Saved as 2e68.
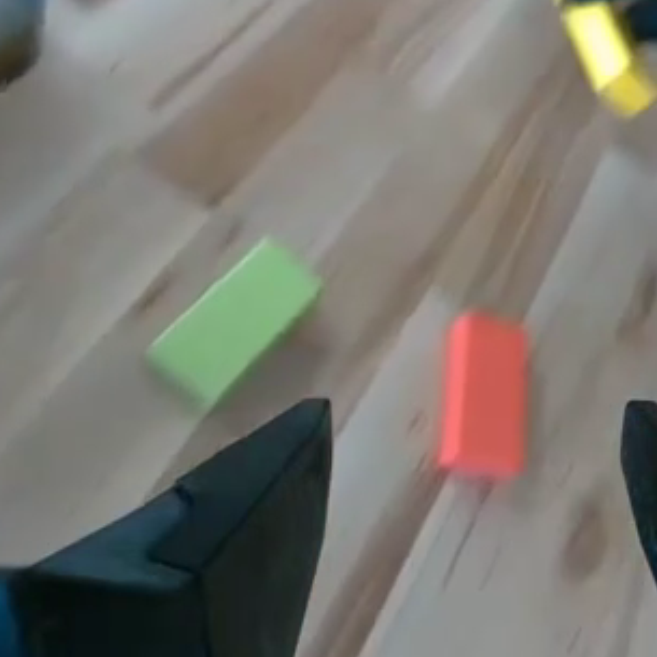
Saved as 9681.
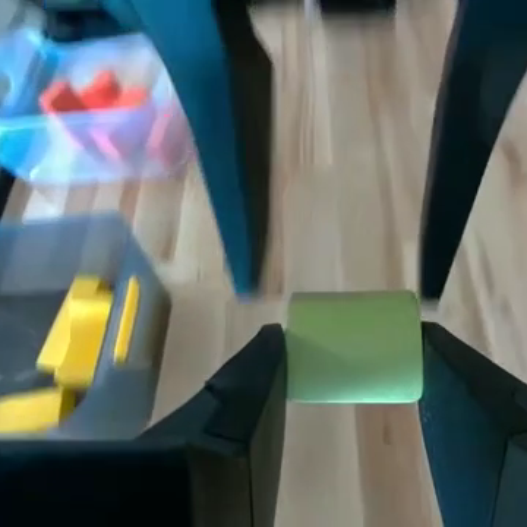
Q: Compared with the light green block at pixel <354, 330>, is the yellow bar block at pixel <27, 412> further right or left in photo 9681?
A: Left
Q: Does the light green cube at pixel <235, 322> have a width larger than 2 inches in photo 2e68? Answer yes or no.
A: No
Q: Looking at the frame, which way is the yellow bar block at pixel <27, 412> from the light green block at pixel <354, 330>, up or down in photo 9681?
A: Down
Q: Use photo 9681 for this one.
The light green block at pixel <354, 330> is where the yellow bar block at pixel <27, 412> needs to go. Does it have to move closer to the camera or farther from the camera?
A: Closer
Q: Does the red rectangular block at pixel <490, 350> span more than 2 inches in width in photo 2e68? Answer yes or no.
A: No
